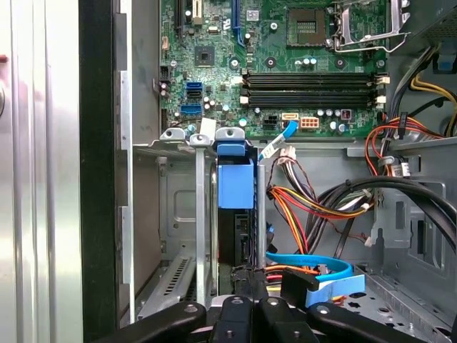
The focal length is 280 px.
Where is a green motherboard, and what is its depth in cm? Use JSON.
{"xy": [250, 64], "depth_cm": 30.6}
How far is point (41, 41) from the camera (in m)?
0.325
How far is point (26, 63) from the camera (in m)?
0.327
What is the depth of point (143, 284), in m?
0.241
